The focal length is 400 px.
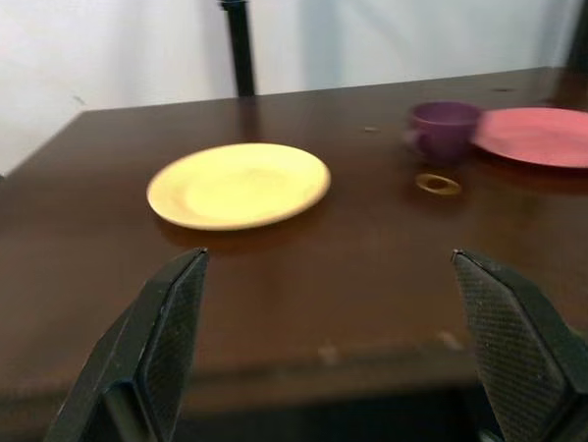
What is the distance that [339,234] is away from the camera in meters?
0.353

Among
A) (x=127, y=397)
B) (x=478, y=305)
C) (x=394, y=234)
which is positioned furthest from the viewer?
(x=394, y=234)

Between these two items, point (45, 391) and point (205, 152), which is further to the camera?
point (205, 152)

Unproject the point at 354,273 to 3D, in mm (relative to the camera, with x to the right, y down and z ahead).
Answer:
(46, 40, 307)

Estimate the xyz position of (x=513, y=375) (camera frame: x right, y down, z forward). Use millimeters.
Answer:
(44, 31, 81)

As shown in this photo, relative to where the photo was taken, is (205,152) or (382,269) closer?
(382,269)

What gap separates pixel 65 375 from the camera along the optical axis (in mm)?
243

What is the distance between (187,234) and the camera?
1.214ft

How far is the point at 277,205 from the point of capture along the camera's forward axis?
39.3cm

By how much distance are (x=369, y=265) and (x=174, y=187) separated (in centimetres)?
23.4

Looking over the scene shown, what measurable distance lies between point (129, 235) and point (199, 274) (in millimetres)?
305

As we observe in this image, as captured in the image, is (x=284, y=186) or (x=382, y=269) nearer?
(x=382, y=269)

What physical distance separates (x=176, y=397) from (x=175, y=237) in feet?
0.975

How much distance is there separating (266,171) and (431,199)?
18.3 centimetres

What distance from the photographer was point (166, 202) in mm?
400

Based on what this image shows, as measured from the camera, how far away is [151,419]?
7.1 cm

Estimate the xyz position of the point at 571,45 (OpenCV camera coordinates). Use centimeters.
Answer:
(56.0, -35.3, 80.3)

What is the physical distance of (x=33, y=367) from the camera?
0.820 feet

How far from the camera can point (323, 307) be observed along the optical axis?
279 millimetres

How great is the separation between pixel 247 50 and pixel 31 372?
28.84 inches

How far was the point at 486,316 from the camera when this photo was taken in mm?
93

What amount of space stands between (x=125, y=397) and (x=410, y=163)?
432mm

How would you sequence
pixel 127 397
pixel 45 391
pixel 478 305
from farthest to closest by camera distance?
pixel 45 391 → pixel 478 305 → pixel 127 397
